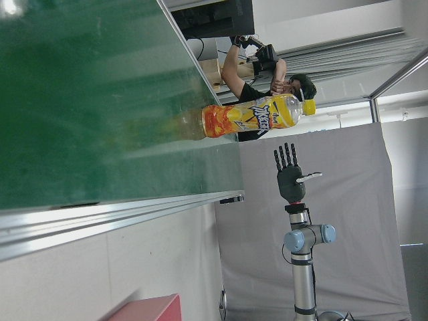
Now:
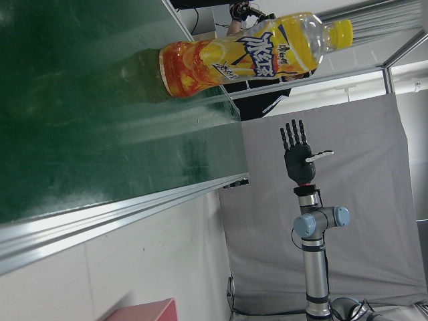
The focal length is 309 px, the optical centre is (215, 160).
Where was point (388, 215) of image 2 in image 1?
[373, 235]
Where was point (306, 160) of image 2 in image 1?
[297, 180]
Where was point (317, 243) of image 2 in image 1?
[306, 257]
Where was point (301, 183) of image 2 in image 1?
[292, 202]
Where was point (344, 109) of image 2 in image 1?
[334, 135]
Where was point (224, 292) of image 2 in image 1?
[217, 304]
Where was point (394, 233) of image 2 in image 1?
[378, 253]
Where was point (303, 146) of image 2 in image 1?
[295, 167]
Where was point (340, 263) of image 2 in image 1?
[329, 281]
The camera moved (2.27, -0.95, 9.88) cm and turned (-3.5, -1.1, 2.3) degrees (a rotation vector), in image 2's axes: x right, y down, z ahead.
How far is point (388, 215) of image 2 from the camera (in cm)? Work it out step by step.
Match in image 1: (373, 235)
Lens distortion: small
With the camera's turn undone = (373, 235) rotated by (3.5, 1.1, -2.3) degrees = (381, 209)
Shift in x = 381 − 388 = -7 px, too small to triangulate
Depth ≈ 147.7 cm
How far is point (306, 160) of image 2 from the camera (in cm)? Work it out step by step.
Match in image 1: (297, 180)
Lens distortion: small
With the camera's turn undone = (297, 180) rotated by (3.5, 1.1, -2.3) degrees = (304, 158)
Shift in x = 304 − 306 = -2 px, too small to triangulate
Depth ≈ 121.5 cm
